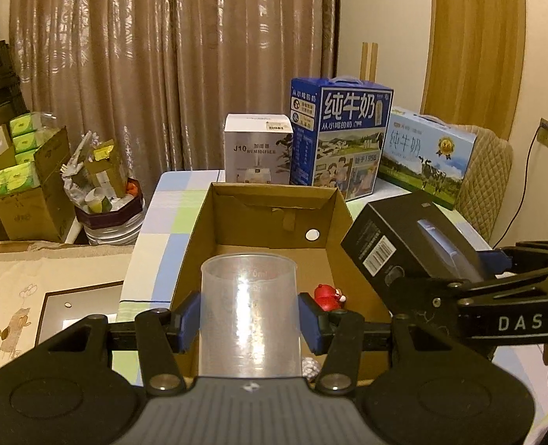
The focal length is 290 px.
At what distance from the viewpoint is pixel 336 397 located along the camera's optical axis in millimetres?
56

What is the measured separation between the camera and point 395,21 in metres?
0.78

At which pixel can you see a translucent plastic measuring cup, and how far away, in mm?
[250, 315], 123 mm

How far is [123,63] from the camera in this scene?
1.21 metres

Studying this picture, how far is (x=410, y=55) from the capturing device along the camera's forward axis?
29.85 inches

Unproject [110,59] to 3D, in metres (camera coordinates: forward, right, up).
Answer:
(1.188, -0.843, 0.877)

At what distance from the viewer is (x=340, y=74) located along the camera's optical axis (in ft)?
4.39

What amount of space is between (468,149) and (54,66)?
75.54 inches

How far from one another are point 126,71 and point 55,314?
4.131ft

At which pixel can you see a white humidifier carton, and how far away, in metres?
(256, 147), 0.550 metres

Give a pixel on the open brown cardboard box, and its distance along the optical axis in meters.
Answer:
[219, 230], 0.509 meters

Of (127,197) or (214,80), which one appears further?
(214,80)

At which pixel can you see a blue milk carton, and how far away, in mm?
(341, 135), 567 mm

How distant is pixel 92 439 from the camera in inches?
1.35

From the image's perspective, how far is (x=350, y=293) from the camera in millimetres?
381

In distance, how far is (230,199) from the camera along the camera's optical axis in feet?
1.55

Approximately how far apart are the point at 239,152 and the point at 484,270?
0.47 meters

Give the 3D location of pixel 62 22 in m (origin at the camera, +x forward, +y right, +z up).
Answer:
(0.973, -1.109, 1.105)

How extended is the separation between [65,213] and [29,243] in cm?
20.4

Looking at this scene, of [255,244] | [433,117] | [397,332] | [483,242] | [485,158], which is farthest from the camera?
[485,158]

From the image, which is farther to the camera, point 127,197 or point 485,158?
point 127,197
